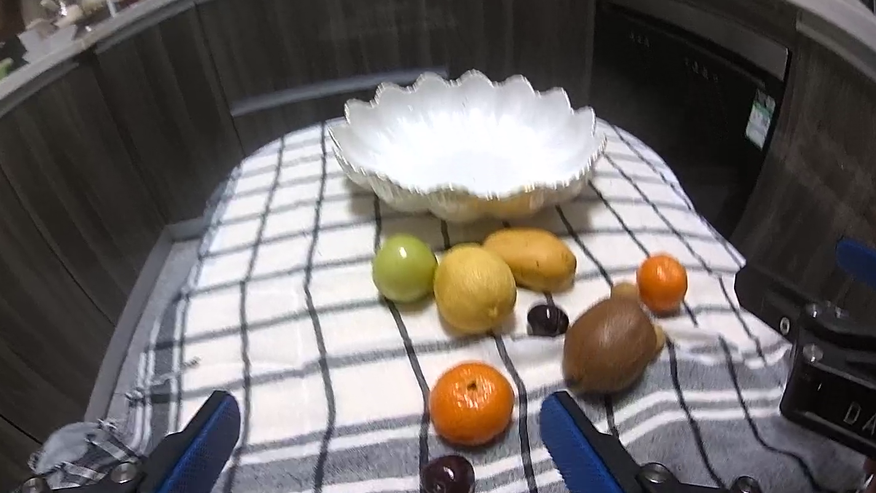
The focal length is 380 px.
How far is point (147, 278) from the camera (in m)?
1.028
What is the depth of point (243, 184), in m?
0.448
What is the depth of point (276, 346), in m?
0.272
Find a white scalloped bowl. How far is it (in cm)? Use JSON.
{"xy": [579, 141], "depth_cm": 34.8}
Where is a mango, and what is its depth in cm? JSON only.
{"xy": [531, 259], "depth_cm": 26.4}
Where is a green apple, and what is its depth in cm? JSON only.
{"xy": [404, 267], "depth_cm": 26.1}
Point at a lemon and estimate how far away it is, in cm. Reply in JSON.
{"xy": [474, 289], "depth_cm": 22.9}
